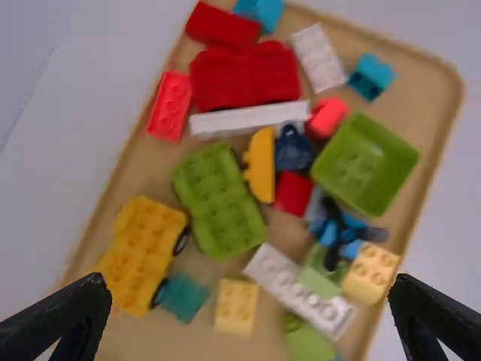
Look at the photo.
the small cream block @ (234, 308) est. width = 3.4 cm
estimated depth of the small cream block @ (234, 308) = 24.7 cm
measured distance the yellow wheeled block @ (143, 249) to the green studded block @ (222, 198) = 8.0 cm
